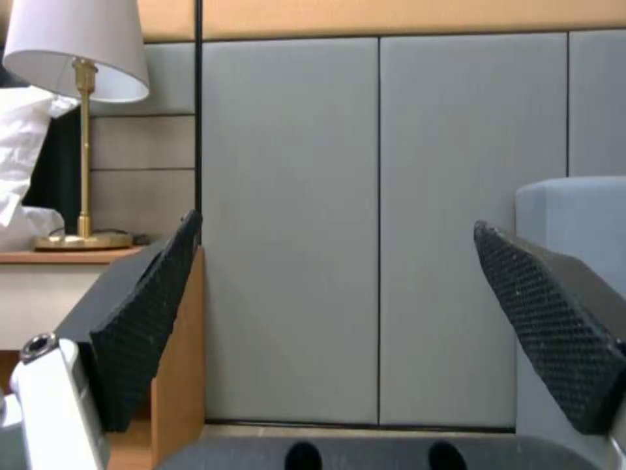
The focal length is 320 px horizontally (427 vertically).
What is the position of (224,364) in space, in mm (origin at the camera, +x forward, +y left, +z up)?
(992, 278, -302)

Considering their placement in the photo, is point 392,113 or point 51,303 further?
point 392,113

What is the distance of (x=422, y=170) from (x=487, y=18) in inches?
14.75

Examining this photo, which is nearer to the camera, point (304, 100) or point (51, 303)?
point (51, 303)

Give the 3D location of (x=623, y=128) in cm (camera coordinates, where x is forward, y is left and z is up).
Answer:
(90.3, -89.8, 23.4)

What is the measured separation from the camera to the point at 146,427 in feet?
2.617

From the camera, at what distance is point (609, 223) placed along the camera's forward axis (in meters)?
0.743

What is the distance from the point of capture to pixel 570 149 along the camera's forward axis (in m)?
0.913

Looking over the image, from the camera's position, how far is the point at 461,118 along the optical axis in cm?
92.5

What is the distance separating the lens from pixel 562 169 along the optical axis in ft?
3.002

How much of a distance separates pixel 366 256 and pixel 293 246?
221 millimetres

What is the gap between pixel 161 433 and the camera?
2.341 ft

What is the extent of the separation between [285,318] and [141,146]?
23.84 inches

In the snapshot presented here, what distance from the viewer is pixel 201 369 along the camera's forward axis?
97.4 centimetres

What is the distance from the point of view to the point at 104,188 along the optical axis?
100.0 cm

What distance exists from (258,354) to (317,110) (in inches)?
23.20

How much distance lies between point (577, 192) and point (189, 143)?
1.055 m

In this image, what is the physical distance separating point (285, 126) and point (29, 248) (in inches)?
28.02

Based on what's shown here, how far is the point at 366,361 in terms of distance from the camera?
972mm

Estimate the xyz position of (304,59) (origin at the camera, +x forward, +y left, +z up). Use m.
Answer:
(0.943, 0.025, 0.395)
